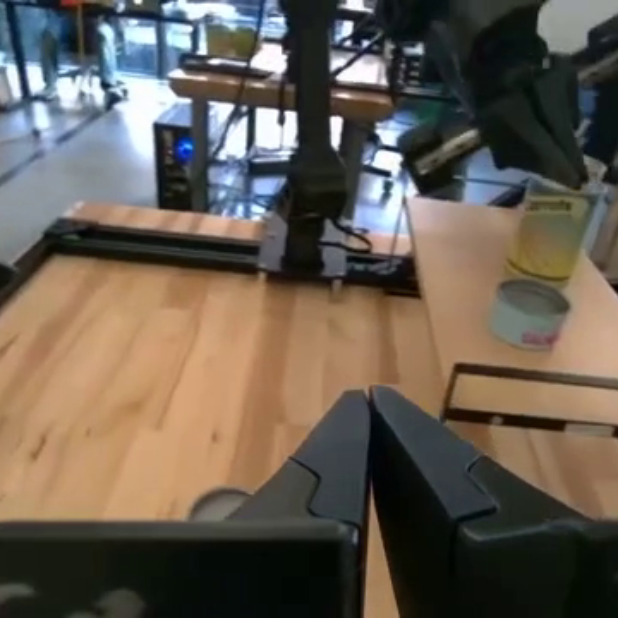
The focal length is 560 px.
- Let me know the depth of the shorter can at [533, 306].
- About 44.9 centimeters.
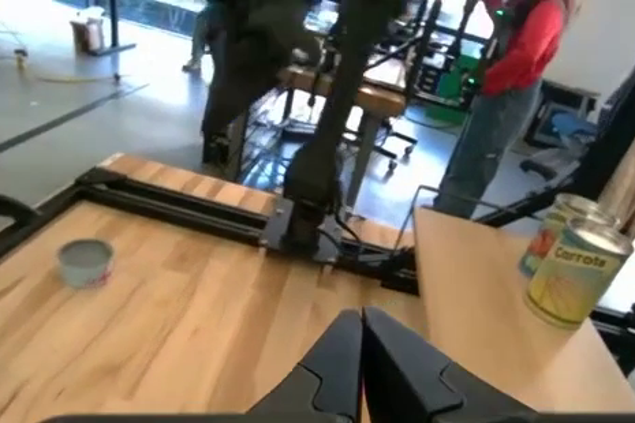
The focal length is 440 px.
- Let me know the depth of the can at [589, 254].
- About 42.8 centimeters.
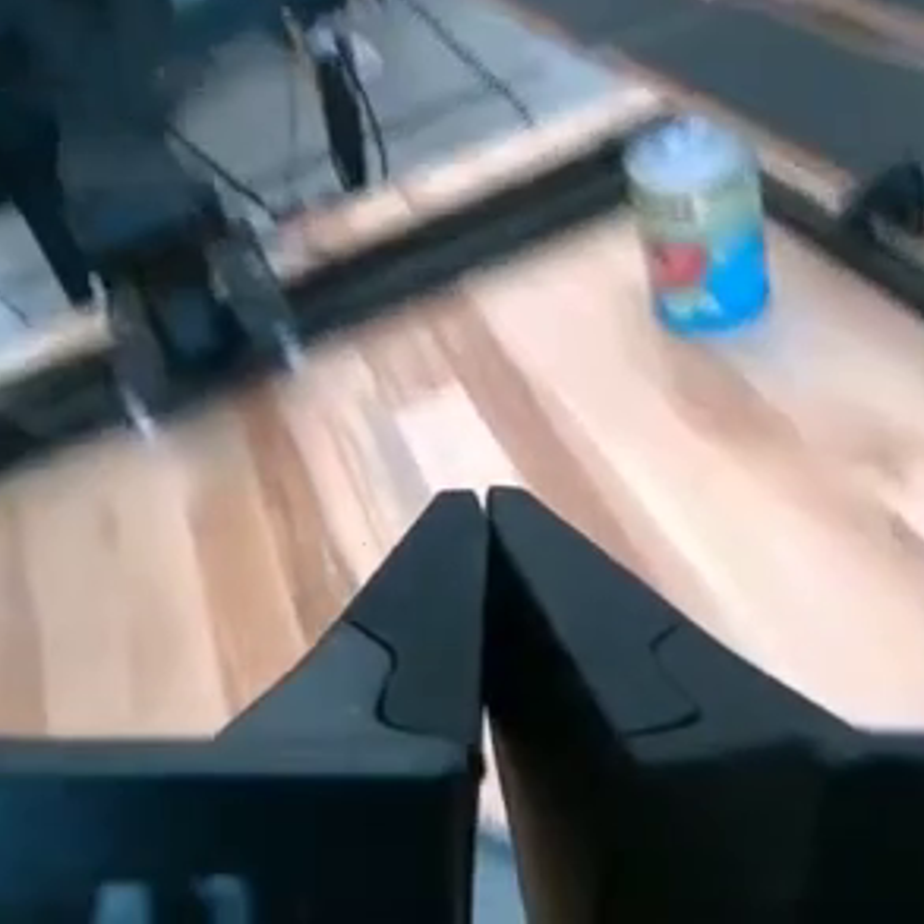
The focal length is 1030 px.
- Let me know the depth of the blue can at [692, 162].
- About 53.9 centimeters.
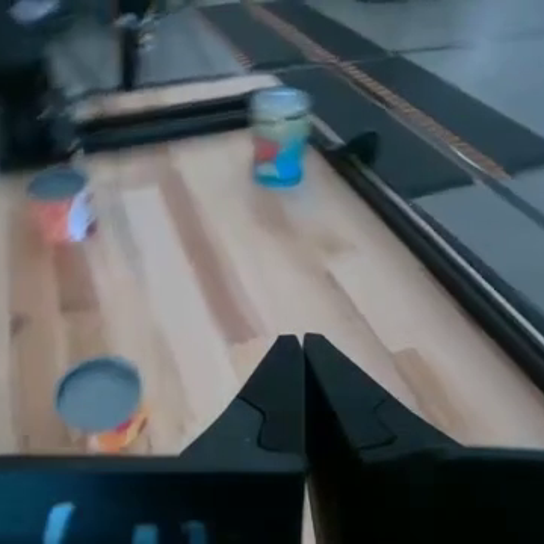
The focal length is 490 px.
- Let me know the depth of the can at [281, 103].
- About 56.4 centimeters.
